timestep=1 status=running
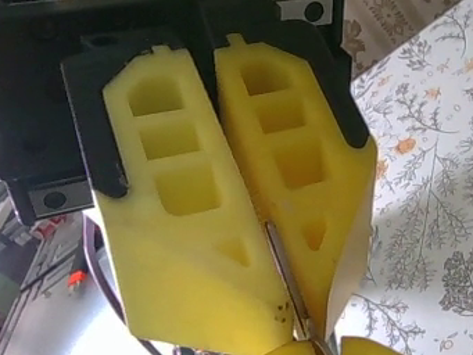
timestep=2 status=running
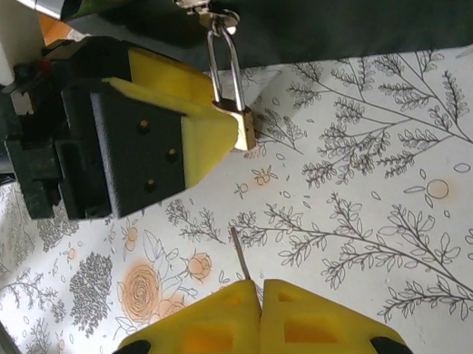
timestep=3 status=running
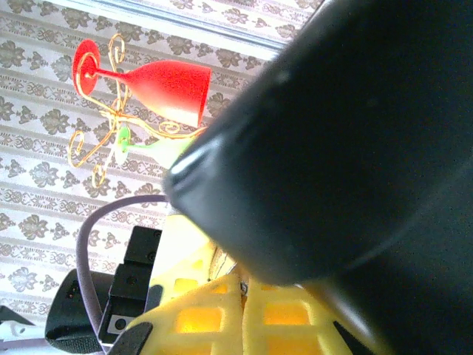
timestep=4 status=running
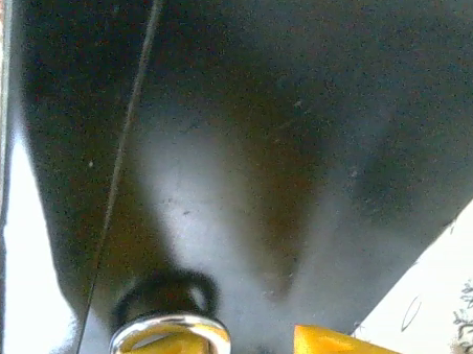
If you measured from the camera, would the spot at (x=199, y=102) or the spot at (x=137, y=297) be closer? the spot at (x=199, y=102)
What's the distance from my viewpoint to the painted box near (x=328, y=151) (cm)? 7.6 centimeters
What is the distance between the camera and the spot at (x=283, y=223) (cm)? 8.4 centimeters
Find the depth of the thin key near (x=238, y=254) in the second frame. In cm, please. 21.0 centimeters
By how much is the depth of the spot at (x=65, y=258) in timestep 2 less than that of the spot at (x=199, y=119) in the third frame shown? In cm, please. 7.5 centimeters
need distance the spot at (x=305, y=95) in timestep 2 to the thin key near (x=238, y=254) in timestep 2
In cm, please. 10.3 centimeters
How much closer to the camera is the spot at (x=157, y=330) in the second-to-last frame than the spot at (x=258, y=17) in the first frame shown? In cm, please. 6.7 centimeters
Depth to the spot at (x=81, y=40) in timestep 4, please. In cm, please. 5.6 centimeters
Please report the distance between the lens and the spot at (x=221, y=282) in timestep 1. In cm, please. 8.9 centimeters
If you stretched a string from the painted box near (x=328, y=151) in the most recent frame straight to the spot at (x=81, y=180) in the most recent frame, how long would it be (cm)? 4.4 centimeters
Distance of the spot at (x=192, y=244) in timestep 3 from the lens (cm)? 12.2 centimeters
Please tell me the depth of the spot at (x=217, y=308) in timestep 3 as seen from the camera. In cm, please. 7.0 centimeters
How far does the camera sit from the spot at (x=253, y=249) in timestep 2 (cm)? 20.9 centimeters
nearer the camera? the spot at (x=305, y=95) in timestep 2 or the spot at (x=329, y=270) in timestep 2 the spot at (x=329, y=270) in timestep 2
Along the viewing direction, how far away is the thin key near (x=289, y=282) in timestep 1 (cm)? 9.0 centimeters
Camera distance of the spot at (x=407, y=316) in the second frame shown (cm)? 15.4 centimeters
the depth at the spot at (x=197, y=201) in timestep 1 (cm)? 10.1 centimeters
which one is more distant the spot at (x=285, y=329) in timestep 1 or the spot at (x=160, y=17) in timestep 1 the spot at (x=160, y=17) in timestep 1
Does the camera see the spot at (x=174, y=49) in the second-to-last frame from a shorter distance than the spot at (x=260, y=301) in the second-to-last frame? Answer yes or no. no
